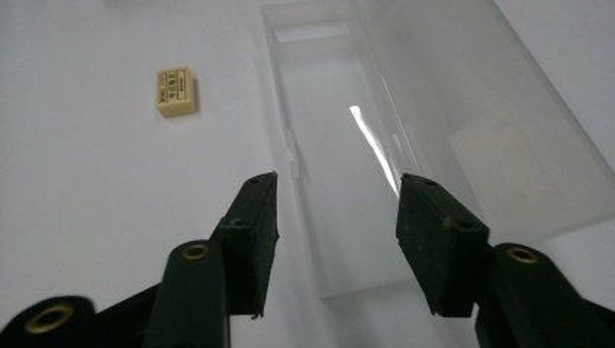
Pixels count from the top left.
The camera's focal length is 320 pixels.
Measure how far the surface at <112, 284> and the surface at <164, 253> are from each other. Just about 30 millimetres.
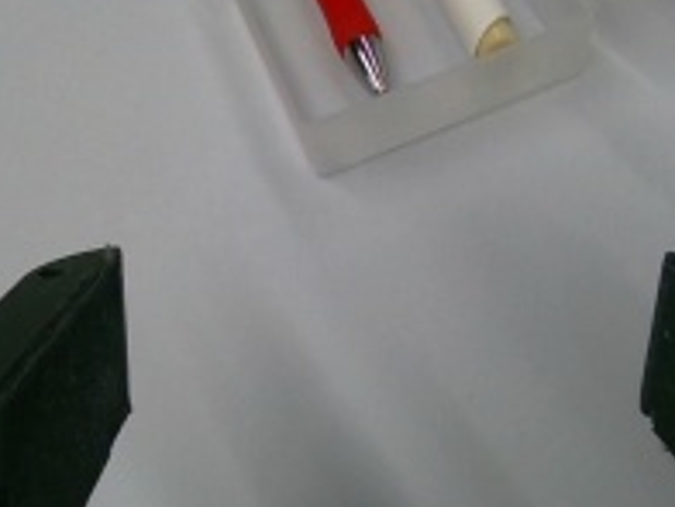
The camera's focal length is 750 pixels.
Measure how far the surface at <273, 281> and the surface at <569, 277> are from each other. Just about 61 millimetres.
